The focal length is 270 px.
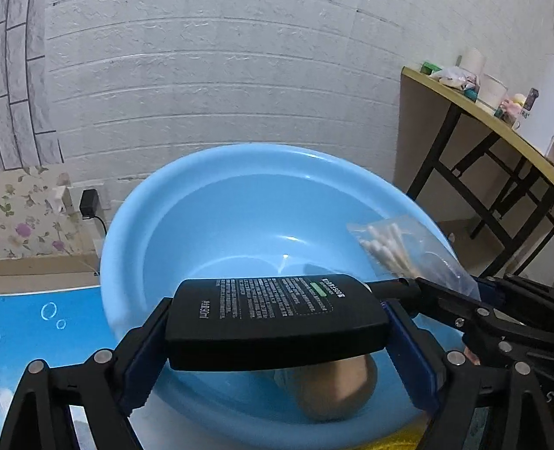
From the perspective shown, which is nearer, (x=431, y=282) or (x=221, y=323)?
(x=221, y=323)

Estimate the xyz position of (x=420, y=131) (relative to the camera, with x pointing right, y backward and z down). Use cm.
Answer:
(48.5, -77.5, -31.8)

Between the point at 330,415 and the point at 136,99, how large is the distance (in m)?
0.63

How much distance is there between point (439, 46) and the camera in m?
0.55

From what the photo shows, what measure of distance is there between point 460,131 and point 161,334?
0.91 meters

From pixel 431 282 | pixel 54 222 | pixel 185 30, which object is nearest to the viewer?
pixel 431 282

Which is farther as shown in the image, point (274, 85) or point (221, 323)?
point (274, 85)

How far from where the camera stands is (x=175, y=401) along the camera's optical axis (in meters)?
0.08

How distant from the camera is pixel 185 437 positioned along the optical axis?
4.61 inches

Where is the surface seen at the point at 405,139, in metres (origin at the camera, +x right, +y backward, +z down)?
(0.424, -0.784, -0.285)

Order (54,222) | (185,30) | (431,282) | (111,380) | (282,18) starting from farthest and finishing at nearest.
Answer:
(54,222), (282,18), (185,30), (431,282), (111,380)

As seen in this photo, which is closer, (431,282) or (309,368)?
(309,368)

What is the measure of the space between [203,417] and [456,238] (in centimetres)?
163.4

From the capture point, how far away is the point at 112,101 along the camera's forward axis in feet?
1.52

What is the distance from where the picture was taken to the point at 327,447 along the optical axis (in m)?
0.08

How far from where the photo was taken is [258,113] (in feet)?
1.98

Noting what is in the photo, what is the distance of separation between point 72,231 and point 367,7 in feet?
3.37

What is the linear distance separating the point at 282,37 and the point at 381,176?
0.58 meters

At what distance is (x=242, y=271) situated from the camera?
0.25 meters

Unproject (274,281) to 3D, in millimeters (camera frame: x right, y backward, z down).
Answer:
(-1, -117, 25)

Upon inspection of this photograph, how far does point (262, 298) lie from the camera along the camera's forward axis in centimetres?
10.5

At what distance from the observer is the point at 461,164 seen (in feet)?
2.11

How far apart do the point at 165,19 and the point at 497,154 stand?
3.138 ft
